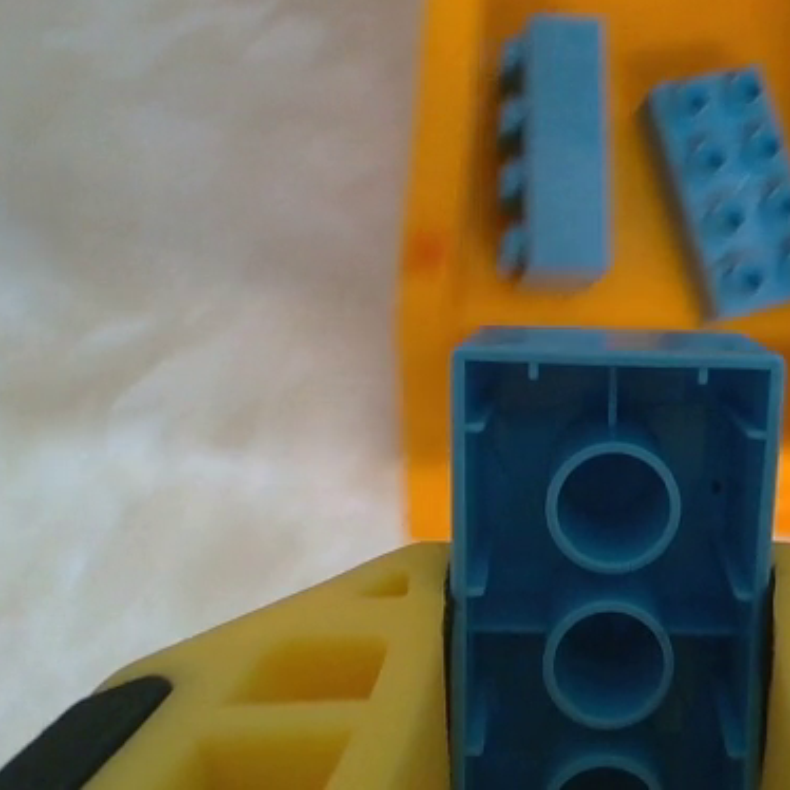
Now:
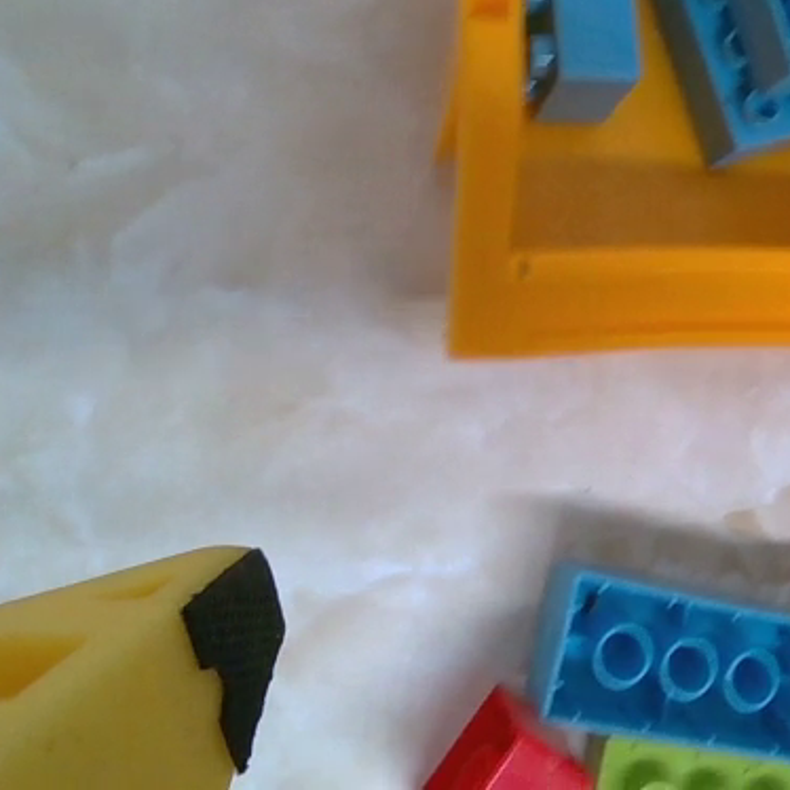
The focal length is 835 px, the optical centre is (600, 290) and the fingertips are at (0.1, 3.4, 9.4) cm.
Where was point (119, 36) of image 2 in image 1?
[128, 210]
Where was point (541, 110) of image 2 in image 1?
[520, 283]
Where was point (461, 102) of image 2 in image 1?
[400, 340]
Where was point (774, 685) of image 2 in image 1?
out of view
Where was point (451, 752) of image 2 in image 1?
out of view
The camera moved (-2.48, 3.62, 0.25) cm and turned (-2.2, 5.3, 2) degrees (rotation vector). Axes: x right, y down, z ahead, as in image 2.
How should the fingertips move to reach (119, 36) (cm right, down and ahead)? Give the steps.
In image 1: (128, 210)
Lens distortion: small
With the camera's turn undone = (128, 210) rotated by (2.2, -5.3, -2) degrees = (14, 191)
Shift in y = 191 - 36 = 155 px
Pixels from centre = 191 - 290 = -99 px
Depth = (focal length * move down - pixels from centre * move ahead) / shift = (835 * 3.62 - (-99) * 0.25) / 155 = (3022.7 - (-24.75)) / 155 = 3047.45 / 155 = 19.7 cm
Right of the camera ≈ -11.6 cm
Down from the camera ≈ -6.0 cm
Offset = (right, down, depth) - fingertips = (-11.6, -6.0, 19.7) - (0.1, 3.4, 9.4) = (-11.7, -9.4, 10.3) cm
If I closed now, would that point be between the fingertips? no
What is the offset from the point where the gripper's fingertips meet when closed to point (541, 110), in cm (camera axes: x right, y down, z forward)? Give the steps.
In image 1: (520, 283)
Lens distortion: small
With the camera's turn undone = (520, 283) rotated by (2.2, -5.3, -2) degrees = (440, 255)
Shift in y = 255 - 110 = 145 px
Pixels from centre = 255 - 290 = -35 px
Depth = (focal length * move down - pixels from centre * move ahead) / shift = (835 * 3.62 - (-35) * 0.25) / 145 = (3022.7 - (-8.75)) / 145 = 3031.45 / 145 = 20.9 cm
Right of the camera = (x - centre x) * depth / focal length = (541 - 600) * 20.9 / 835 = -1.5 cm
Down from the camera = (y - centre y) * depth / focal length = (110 - 290) * 20.9 / 835 = -4.5 cm
Offset = (right, down, depth) - fingertips = (-1.5, -4.5, 20.9) - (0.1, 3.4, 9.4) = (-1.6, -7.9, 11.5) cm
If I closed now, would that point be between the fingertips? no
